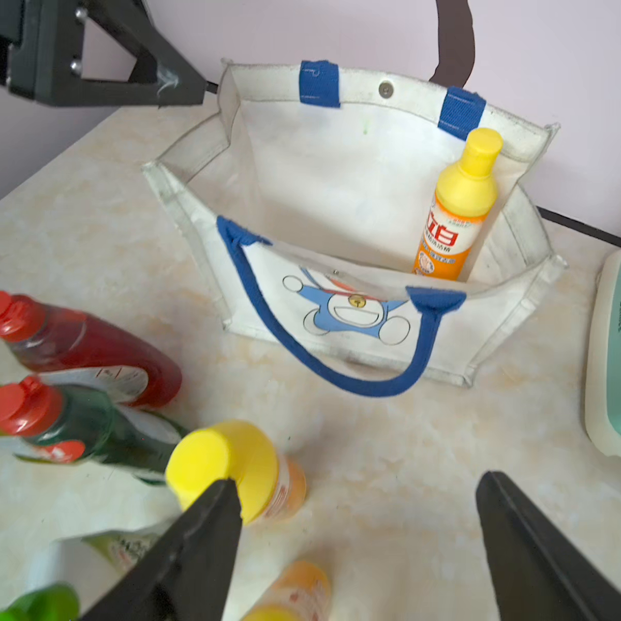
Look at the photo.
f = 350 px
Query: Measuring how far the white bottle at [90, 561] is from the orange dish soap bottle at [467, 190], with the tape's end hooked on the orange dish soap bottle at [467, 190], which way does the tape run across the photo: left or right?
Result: left
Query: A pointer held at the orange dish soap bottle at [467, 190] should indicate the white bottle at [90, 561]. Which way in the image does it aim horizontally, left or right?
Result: left
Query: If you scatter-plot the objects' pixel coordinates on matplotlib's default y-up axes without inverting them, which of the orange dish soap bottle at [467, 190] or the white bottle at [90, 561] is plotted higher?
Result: the white bottle
